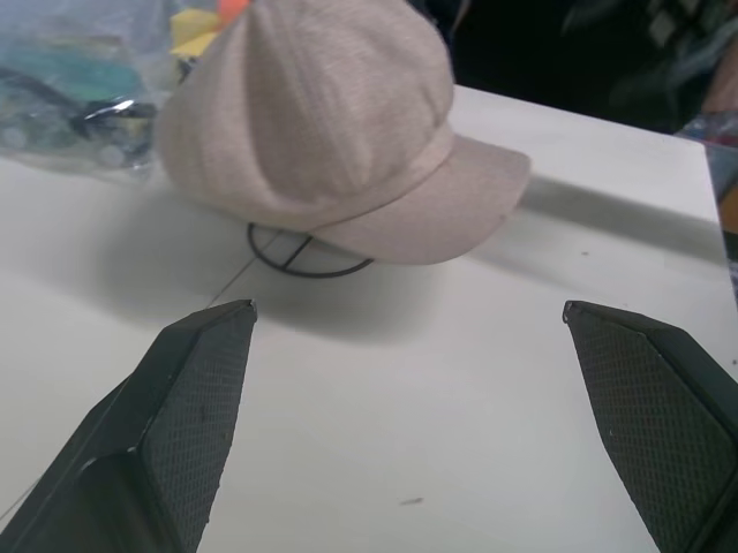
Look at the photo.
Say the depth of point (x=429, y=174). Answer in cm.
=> 27.5
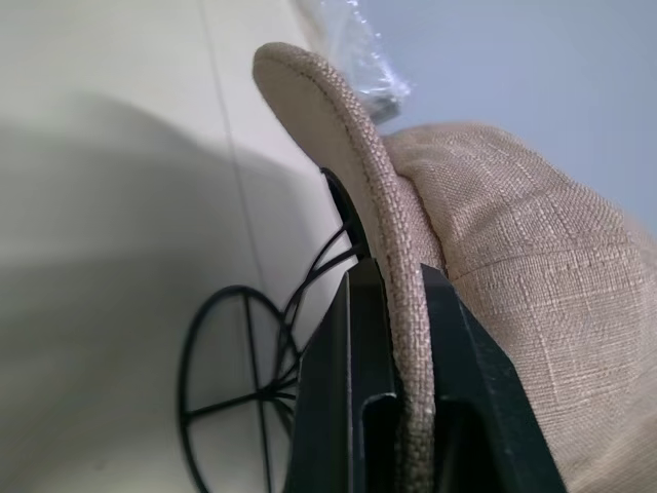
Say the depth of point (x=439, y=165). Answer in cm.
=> 12.9
